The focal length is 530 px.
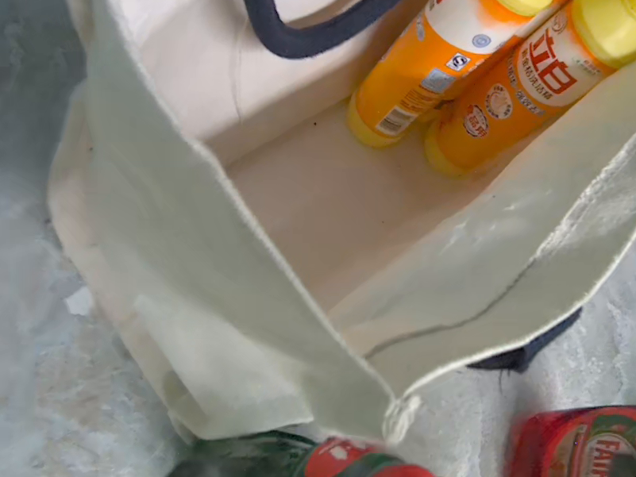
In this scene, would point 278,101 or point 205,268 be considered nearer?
point 205,268

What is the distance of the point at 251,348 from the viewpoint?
7.65 inches

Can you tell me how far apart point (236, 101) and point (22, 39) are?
0.16m

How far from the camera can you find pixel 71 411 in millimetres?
333

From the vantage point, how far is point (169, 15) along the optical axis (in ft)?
0.62

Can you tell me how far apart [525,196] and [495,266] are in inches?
1.86

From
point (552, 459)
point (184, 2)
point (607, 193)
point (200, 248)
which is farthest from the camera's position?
point (552, 459)

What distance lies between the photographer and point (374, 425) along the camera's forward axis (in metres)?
0.14

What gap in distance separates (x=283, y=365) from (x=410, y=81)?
0.808 ft

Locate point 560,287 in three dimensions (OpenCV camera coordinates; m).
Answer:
(0.087, 0.016, 0.181)

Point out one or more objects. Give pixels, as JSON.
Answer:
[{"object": "shopping bag", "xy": [164, 213]}]

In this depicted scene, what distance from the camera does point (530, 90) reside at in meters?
0.34

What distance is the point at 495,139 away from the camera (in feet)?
1.28

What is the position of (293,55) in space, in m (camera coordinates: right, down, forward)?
(-0.012, -0.096, 0.295)

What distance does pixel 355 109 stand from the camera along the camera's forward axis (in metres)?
0.42

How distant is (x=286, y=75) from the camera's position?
33.7 centimetres

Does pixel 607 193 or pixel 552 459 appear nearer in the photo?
pixel 607 193

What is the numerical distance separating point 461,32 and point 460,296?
19.2 cm
